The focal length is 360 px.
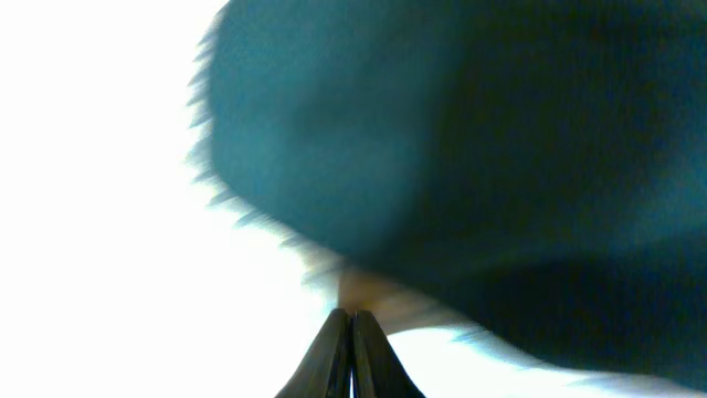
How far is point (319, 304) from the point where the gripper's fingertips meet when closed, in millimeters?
13

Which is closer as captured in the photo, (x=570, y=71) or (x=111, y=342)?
(x=570, y=71)

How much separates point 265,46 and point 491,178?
67 mm

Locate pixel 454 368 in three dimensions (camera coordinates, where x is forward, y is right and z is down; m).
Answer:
(0.103, 0.030, 0.049)

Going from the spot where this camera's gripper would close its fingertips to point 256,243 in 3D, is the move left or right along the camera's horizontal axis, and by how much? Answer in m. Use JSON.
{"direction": "left", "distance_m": 0.026}

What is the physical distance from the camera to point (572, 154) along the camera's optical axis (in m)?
0.090

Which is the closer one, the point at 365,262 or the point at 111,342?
the point at 365,262

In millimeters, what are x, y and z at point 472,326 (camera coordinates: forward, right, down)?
(100, 34, 36)

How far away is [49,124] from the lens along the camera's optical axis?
104 millimetres

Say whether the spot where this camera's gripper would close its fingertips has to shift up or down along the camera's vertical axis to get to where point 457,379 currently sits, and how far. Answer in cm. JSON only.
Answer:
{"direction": "down", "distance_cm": 1.8}

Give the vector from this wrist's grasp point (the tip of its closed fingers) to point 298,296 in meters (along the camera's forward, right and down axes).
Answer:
(0.009, -0.015, -0.006)

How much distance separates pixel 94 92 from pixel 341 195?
0.074m

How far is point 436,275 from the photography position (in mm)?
99

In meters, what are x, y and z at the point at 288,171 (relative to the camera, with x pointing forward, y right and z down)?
(0.099, -0.017, -0.007)

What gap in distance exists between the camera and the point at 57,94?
0.100 m

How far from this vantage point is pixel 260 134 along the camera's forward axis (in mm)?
97

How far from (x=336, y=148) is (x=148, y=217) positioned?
59 mm

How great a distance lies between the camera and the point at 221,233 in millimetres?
103

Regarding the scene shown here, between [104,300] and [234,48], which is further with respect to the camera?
[104,300]

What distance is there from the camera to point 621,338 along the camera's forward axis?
0.312ft

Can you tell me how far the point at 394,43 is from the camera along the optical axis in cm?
9.1

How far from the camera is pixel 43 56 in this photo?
98mm

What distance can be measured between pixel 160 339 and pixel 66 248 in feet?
0.140

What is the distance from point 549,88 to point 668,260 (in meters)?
0.054
